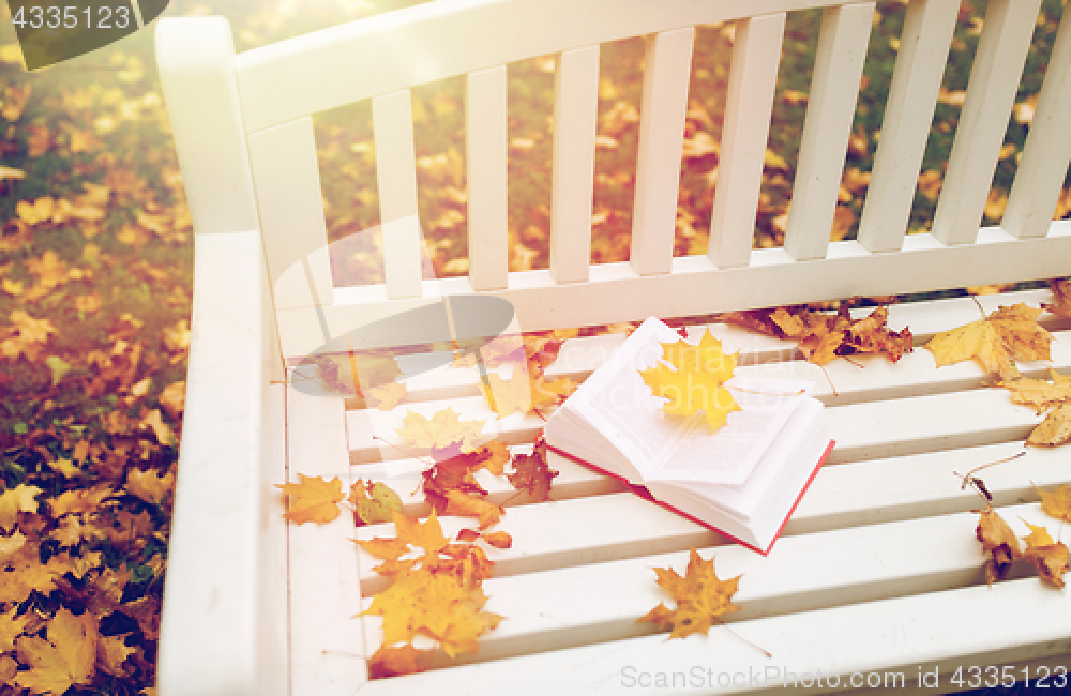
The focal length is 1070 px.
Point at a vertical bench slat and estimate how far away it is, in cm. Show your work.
Position in the image: (744, 138)
Edge pixels: (727, 266), (761, 18)
Span in pixels = √((761 - 727)² + (266 - 18)²) = 250 px
Actual span ≈ 24.9 cm
Depth = focal length × actual span / span in pixels = 1070 × 24.9 / 250 = 106.6 cm
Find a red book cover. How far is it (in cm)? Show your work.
Position in the image: (695, 519)
Edge pixels: (547, 448), (795, 508)
Span in pixels = √((795 - 547)² + (508 - 448)²) = 255 px
Actual span ≈ 23.3 cm
Depth = focal length × actual span / span in pixels = 1070 × 23.3 / 255 = 97.8 cm
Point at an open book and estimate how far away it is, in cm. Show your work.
Position in the image: (688, 450)
Edge pixels: (564, 403), (810, 478)
Span in pixels = √((810 - 564)² + (478 - 403)²) = 257 px
Actual span ≈ 23.5 cm
Depth = focal length × actual span / span in pixels = 1070 × 23.5 / 257 = 97.8 cm
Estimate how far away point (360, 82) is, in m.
0.950
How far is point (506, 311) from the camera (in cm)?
112.4
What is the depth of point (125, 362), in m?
1.492
